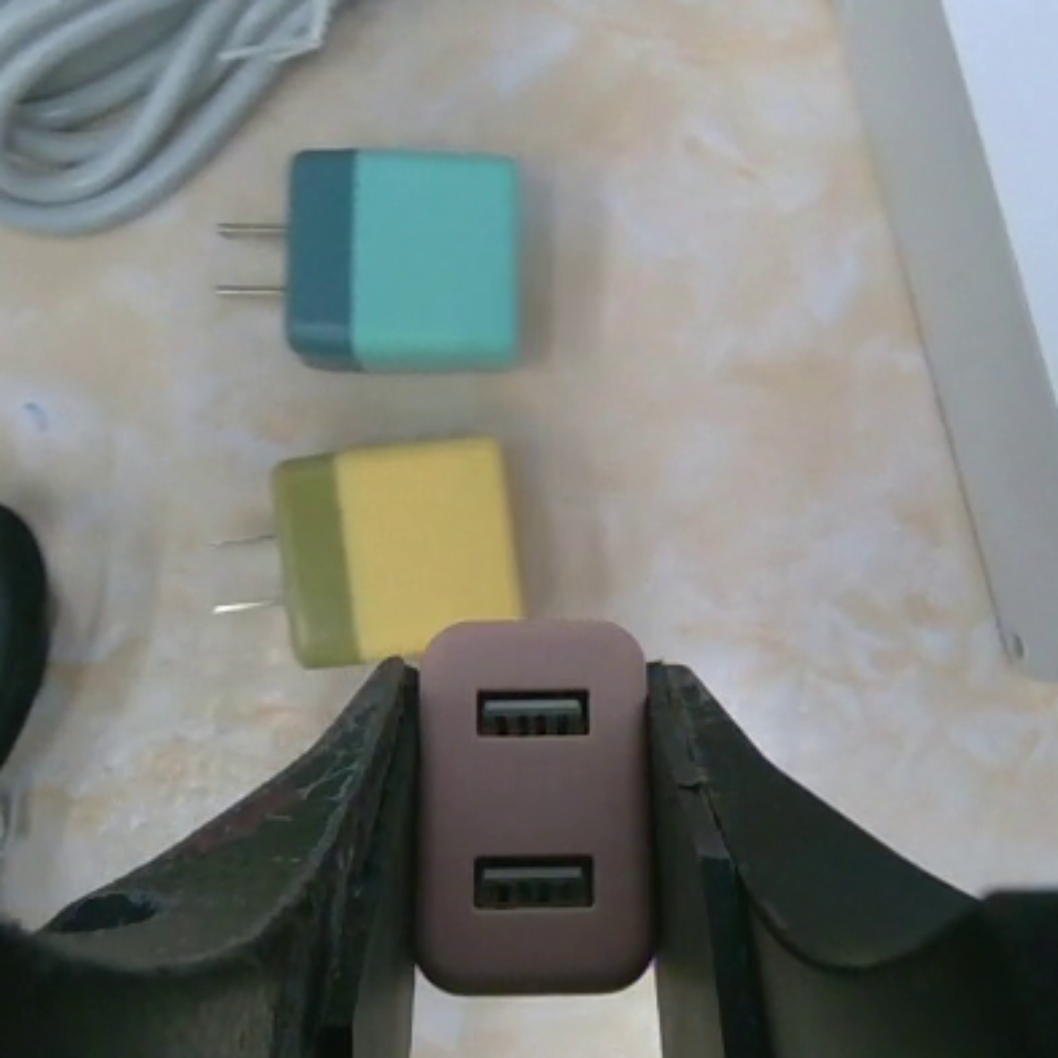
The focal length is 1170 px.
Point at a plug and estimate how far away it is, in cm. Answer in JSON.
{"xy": [529, 752], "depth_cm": 12.5}
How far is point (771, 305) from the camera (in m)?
0.255
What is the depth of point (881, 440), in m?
0.253
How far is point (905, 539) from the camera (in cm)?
25.2
